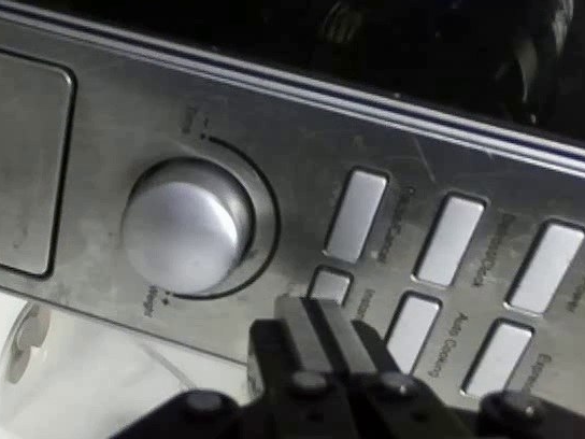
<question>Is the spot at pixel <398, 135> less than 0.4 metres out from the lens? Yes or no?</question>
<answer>Yes</answer>
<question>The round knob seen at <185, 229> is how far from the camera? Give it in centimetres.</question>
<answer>17.8 centimetres</answer>
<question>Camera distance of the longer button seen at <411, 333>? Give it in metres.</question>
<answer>0.190 metres</answer>
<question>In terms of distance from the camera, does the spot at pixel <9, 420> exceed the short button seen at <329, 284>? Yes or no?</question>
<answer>Yes</answer>
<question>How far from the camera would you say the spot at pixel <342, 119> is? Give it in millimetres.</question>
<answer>175 millimetres</answer>
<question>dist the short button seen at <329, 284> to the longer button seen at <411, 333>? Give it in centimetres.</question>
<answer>2.2 centimetres</answer>
